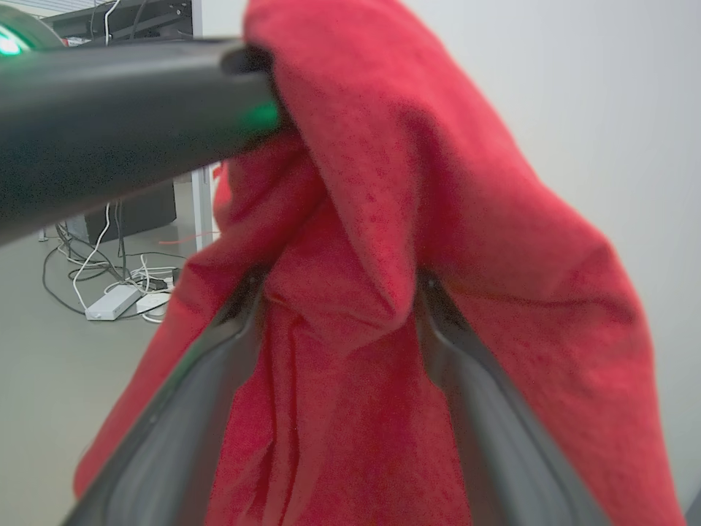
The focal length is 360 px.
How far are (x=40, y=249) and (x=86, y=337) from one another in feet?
2.81

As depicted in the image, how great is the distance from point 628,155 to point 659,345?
25.9cm

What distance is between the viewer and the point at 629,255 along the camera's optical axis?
0.46m

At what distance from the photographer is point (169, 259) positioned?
148.7 centimetres

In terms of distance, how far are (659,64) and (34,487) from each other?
1126mm

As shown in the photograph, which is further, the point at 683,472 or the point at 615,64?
the point at 683,472

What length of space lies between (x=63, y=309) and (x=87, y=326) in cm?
16.6

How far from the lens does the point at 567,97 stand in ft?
1.46

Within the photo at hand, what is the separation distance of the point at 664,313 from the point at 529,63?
373mm

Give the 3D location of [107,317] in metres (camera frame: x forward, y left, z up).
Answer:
(1.083, 0.755, -0.169)

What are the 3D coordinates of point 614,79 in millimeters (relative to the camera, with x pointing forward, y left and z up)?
(418, -317, 221)

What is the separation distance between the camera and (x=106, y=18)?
851 millimetres

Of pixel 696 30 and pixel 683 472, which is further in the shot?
pixel 683 472

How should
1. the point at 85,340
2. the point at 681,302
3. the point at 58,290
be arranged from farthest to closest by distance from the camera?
the point at 58,290 → the point at 85,340 → the point at 681,302

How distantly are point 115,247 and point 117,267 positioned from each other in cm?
22.1

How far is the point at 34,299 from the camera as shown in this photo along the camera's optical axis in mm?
1162

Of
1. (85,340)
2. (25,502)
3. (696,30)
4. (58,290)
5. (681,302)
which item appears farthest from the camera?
(58,290)

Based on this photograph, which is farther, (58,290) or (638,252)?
(58,290)

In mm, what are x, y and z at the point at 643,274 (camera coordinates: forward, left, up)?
(462, -384, -15)

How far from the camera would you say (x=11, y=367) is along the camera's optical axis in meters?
0.85

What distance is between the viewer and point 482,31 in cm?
46.4

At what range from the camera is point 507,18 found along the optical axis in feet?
1.47

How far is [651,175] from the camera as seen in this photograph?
1.410 feet
